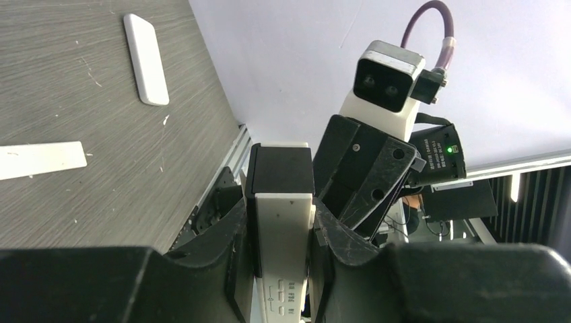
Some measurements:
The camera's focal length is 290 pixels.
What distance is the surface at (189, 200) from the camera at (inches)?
I'd estimate 19.8 in.
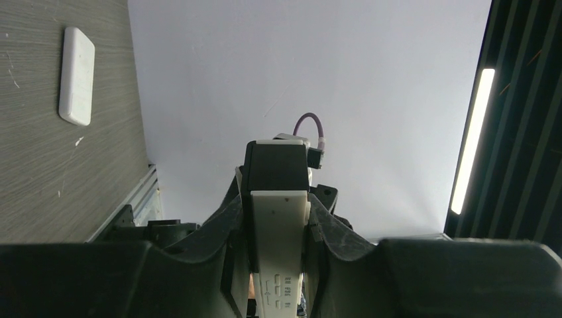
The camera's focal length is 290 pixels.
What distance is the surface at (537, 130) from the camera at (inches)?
I'd estimate 76.0 in.
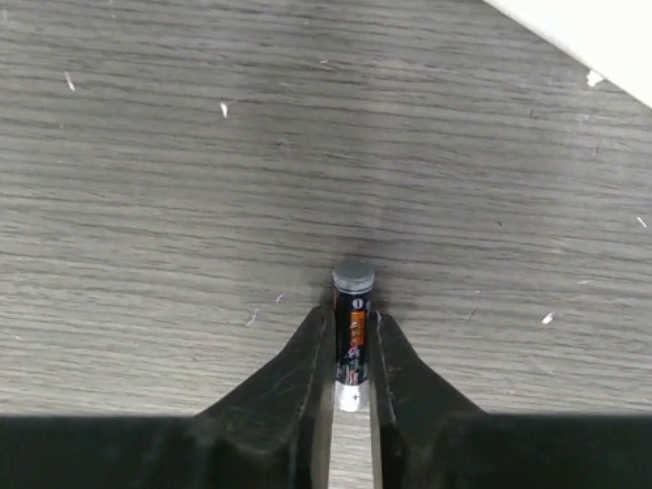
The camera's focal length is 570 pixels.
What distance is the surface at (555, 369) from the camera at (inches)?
I'd estimate 5.8 in.
